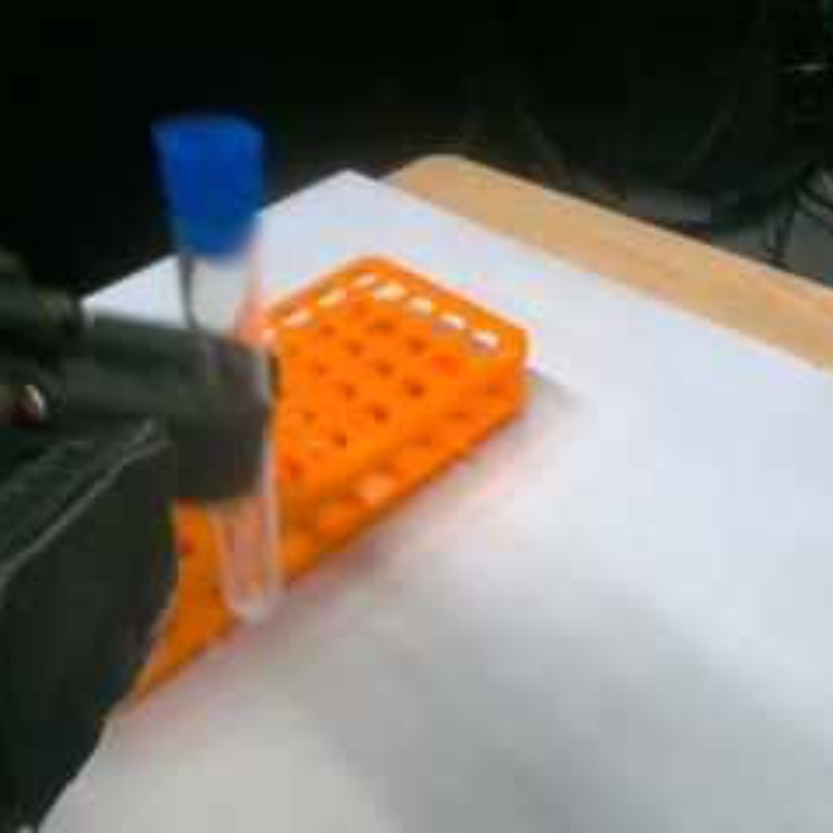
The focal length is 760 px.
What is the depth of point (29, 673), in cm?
6.2
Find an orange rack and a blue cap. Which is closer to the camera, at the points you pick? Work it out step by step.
Orange rack: at (400, 358), depth ≈ 35.2 cm
Blue cap: at (211, 145), depth ≈ 11.9 cm
Depths: 11.9 < 35.2
Closer to the camera: blue cap
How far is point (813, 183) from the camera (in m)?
1.765
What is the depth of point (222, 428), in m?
0.140
